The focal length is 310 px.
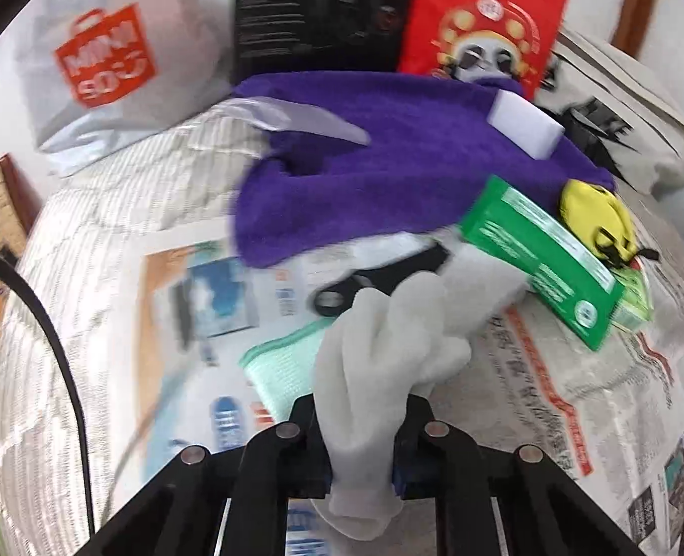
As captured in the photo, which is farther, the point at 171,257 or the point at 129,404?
the point at 171,257

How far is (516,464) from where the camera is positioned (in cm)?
5.9

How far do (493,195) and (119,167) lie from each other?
32.9 centimetres

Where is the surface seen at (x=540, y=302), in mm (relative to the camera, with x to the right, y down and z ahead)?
(129, 15, 171)

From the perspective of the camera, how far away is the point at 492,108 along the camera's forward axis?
33.0cm

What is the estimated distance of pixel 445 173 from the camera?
178 mm

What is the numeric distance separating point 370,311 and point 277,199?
9.3 cm

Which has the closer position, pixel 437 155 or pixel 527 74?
pixel 437 155

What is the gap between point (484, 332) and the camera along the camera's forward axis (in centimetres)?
15.7

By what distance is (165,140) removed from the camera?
0.858 feet

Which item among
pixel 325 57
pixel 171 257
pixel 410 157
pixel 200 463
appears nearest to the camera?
pixel 200 463

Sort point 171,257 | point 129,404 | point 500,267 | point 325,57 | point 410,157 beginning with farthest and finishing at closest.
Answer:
point 325,57
point 410,157
point 171,257
point 500,267
point 129,404

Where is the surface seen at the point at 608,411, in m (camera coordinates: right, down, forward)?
(0.159, 0.079, 0.119)

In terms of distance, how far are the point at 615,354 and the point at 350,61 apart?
40.8cm

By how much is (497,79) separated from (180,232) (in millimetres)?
419

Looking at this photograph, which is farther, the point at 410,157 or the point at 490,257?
the point at 410,157

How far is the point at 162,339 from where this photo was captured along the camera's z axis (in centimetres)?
14.2

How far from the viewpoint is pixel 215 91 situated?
0.297m

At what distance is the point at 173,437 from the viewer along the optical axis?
11.4cm

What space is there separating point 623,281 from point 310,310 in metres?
0.221

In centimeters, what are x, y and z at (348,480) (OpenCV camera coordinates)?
(0.1, 5.8, 7.5)

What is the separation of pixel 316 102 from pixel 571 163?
0.962ft

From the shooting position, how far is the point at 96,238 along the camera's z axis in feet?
0.598
